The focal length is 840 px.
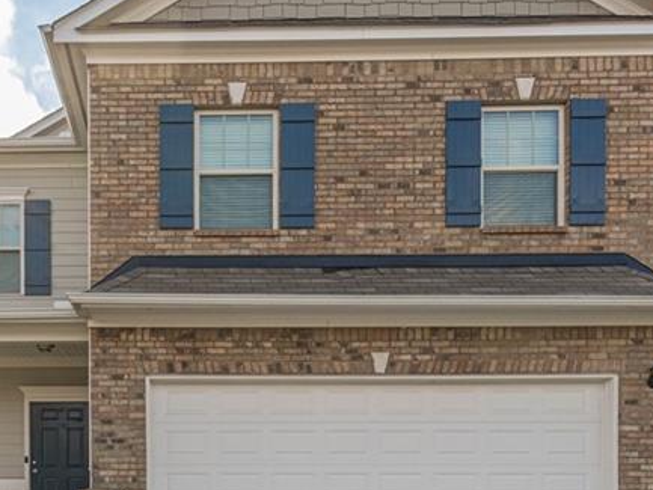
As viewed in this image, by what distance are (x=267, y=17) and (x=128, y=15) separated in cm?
177

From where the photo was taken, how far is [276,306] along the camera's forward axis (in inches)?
372

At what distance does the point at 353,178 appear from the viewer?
1054 cm

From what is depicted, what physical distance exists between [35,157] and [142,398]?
4619 mm

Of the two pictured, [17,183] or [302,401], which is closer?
[302,401]

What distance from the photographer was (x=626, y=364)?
10.5m

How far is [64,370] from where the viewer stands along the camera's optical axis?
12.0m

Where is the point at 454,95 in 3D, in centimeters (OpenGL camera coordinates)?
(152, 184, -1083)

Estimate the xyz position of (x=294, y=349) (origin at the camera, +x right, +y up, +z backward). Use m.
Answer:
(-0.39, -1.20, -9.84)

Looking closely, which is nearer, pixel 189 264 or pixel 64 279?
pixel 189 264

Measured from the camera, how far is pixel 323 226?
412 inches

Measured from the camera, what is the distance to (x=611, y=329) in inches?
410

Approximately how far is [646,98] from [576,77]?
86 centimetres

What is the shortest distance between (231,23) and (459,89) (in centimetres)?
292

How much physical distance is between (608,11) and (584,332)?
13.6 ft

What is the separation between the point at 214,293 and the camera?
9.36m

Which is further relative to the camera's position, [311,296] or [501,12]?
[501,12]

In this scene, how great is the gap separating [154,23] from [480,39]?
157 inches

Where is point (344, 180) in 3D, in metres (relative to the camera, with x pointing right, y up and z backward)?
(0.19, 0.80, -10.53)

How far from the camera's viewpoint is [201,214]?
10.4m

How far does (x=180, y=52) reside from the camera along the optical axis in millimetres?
10333
